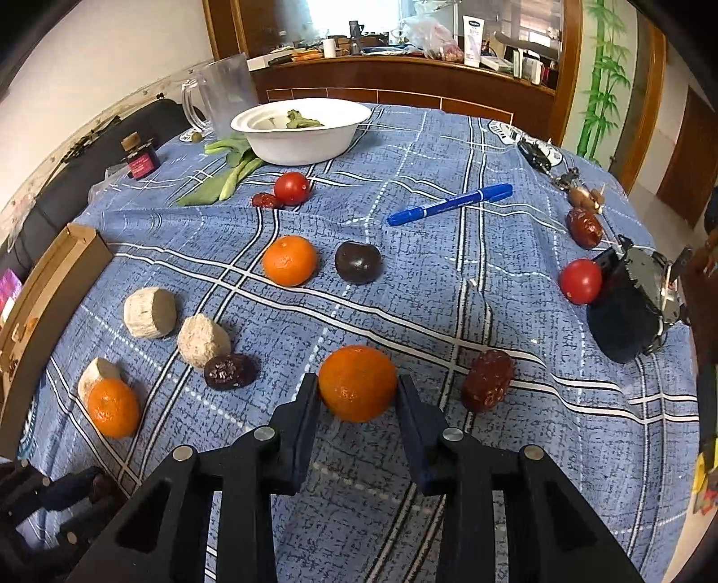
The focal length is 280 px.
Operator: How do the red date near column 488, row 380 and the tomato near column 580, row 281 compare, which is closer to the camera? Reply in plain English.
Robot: Of the red date near column 488, row 380 and the tomato near column 580, row 281, the shallower in depth is the red date.
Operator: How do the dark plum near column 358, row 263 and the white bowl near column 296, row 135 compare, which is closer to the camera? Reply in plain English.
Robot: Of the dark plum near column 358, row 263 and the white bowl near column 296, row 135, the shallower in depth is the dark plum.
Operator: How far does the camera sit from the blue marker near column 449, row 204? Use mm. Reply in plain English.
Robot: The range from the camera to the blue marker near column 449, row 204 is 200 mm.
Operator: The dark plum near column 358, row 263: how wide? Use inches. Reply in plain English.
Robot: Measured across, the dark plum near column 358, row 263 comes to 1.1 in.
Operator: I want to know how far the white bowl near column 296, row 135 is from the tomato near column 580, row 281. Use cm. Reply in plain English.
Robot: The tomato near column 580, row 281 lies at a distance from the white bowl near column 296, row 135 of about 25.4 cm.
